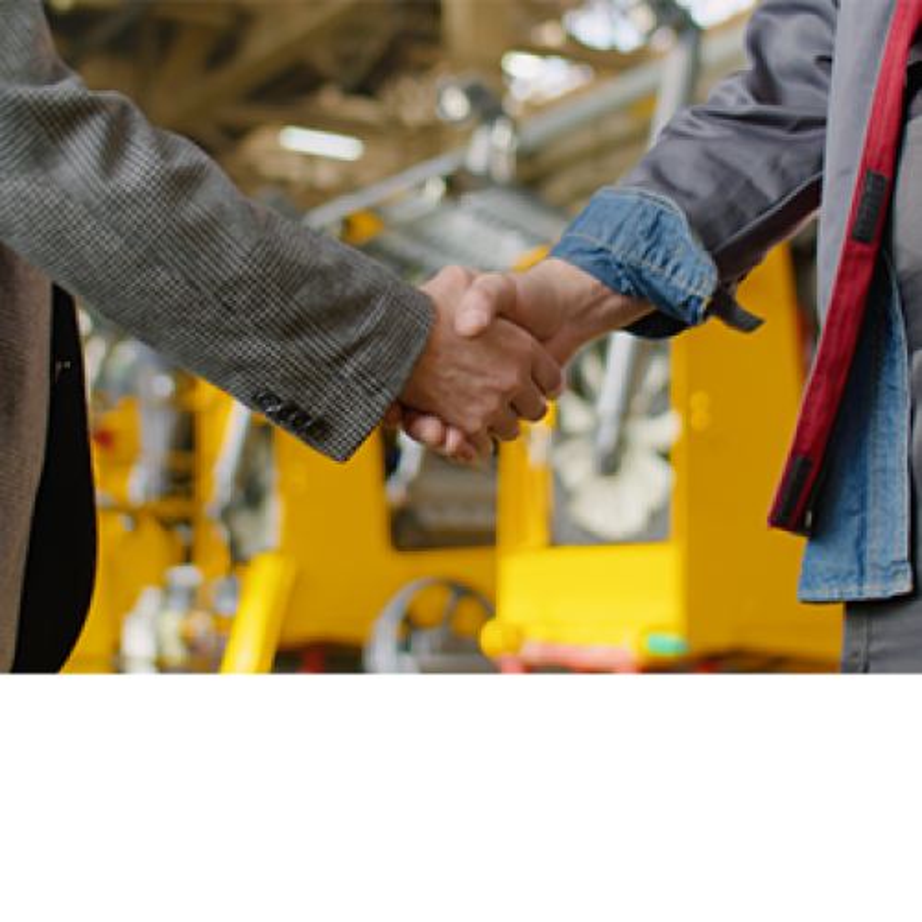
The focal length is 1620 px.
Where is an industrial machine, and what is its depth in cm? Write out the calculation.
Pixel: (699, 535)
Edge pixels: (570, 668), (788, 251)
Apparent size = √((788 - 570)² + (668 - 251)²) = 471 px
Real size ≈ 106.7 cm
Distance from the camera = focal length · real size / apparent size = 1620 · 106.7 / 471 = 367.0 cm
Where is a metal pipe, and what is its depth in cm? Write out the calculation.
Pixel: (541, 128)
Edge pixels: (308, 224), (744, 35)
Apparent size = √((744 - 308)² + (224 - 35)²) = 475 px
Real size ≈ 131.5 cm
Distance from the camera = focal length · real size / apparent size = 1620 · 131.5 / 475 = 448.5 cm
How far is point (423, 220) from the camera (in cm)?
478.9
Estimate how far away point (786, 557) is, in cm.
365.3
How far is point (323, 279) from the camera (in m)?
2.143
